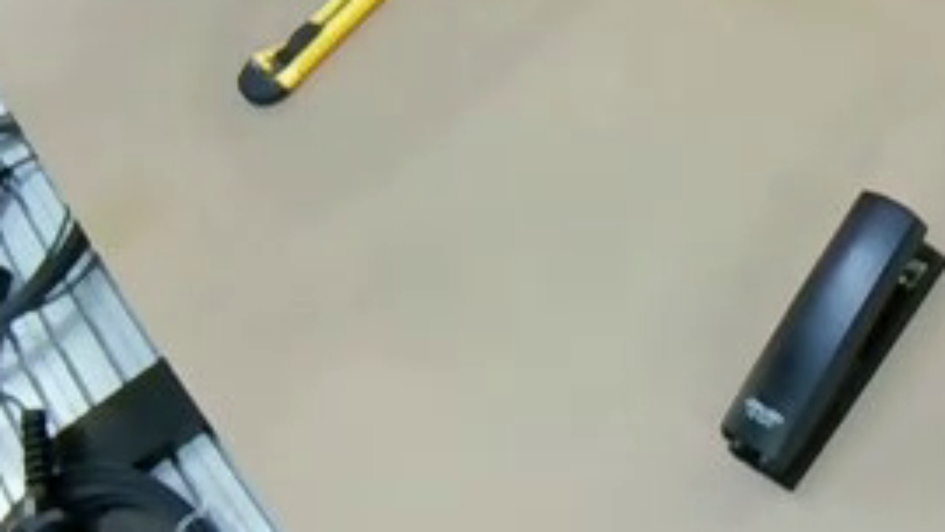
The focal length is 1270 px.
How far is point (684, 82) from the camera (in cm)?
62.1
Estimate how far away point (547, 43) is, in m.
0.658
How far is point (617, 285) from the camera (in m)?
0.572
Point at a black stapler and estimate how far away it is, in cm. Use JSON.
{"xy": [880, 267], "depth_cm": 48.2}
